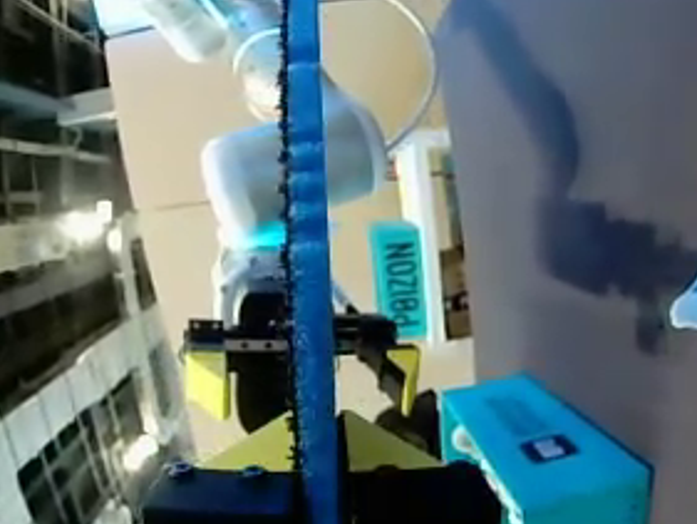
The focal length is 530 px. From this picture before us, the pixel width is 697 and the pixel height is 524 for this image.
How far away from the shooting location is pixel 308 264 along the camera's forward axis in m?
0.084

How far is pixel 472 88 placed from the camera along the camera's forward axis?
2.759ft

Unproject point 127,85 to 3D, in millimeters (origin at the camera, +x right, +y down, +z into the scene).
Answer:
(-960, -755, 2045)

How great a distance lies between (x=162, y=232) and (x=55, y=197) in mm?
4259

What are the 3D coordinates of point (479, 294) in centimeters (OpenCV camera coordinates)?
(25.1, 6.4, 98.1)

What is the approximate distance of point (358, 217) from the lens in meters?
2.394

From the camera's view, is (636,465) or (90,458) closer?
(636,465)

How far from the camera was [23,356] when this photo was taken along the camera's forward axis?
477.7cm

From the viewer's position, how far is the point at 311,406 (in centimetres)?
8.1

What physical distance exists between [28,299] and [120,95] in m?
3.991

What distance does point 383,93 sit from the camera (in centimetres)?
214.1

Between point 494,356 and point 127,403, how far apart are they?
6872mm

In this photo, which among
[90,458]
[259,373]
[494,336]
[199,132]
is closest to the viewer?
[259,373]

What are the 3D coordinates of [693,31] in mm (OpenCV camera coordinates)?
(252, -158, 291)

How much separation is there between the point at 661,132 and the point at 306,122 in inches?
15.37

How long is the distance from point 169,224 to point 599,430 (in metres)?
2.112

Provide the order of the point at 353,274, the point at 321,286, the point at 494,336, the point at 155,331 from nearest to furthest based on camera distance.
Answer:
the point at 321,286
the point at 494,336
the point at 353,274
the point at 155,331

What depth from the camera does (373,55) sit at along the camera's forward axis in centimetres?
209.2

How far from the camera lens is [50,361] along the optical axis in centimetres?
523.2

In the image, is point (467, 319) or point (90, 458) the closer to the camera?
point (467, 319)

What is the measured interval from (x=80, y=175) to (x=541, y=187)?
6.625 metres

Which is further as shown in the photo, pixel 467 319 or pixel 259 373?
pixel 467 319

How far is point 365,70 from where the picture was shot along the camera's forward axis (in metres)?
2.109
